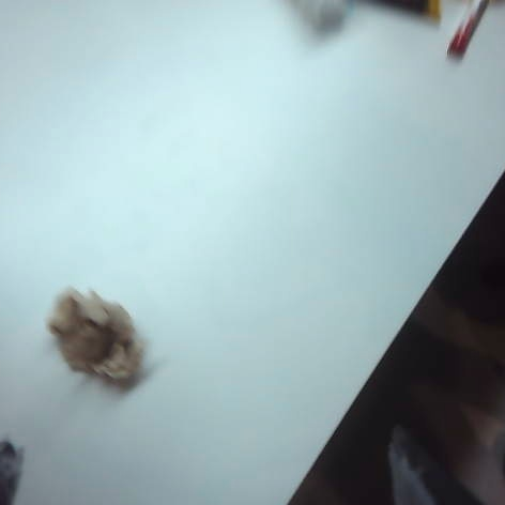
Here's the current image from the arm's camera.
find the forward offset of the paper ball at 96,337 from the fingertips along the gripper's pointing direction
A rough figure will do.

about 17 centimeters

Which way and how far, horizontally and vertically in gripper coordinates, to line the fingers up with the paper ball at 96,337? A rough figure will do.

left 8 centimeters, down 10 centimeters

